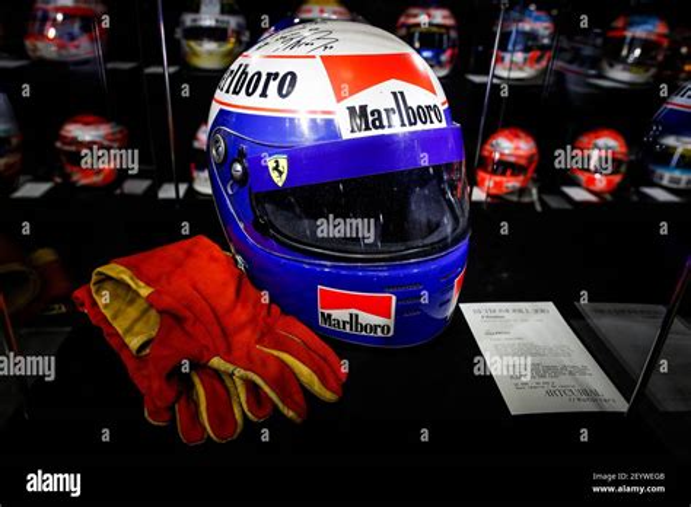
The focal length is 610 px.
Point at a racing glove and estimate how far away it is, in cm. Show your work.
Pixel: (217, 327)
Endpoints: (107, 265), (340, 394)
Size in the image = sqrt((340 - 107)^2 + (394 - 265)^2) = 266 px
Actual size ≈ 24.5 cm
Distance from the camera = focal length * actual size / size in the image = 610 * 24.5 / 266 = 56.2 cm
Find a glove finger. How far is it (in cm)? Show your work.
Pixel: (268, 382)
Endpoints: (215, 357), (306, 405)
Size in the image = sqrt((306 - 215)^2 + (405 - 357)^2) = 103 px
Actual size ≈ 8.9 cm
Distance from the camera = focal length * actual size / size in the image = 610 * 8.9 / 103 = 52.7 cm
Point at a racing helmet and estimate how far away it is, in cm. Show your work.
Pixel: (343, 181)
Endpoints: (287, 29), (401, 344)
Size in the image = sqrt((401 - 287)^2 + (344 - 29)^2) = 335 px
Actual size ≈ 29.9 cm
Distance from the camera = focal length * actual size / size in the image = 610 * 29.9 / 335 = 54.4 cm
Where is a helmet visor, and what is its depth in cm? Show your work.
Pixel: (372, 213)
Endpoints: (260, 220), (467, 206)
Size in the image = sqrt((467 - 260)^2 + (220 - 206)^2) = 207 px
Actual size ≈ 18.6 cm
Distance from the camera = focal length * actual size / size in the image = 610 * 18.6 / 207 = 54.8 cm
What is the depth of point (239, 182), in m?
0.566
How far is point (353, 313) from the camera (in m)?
0.559
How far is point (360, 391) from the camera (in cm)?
54.9
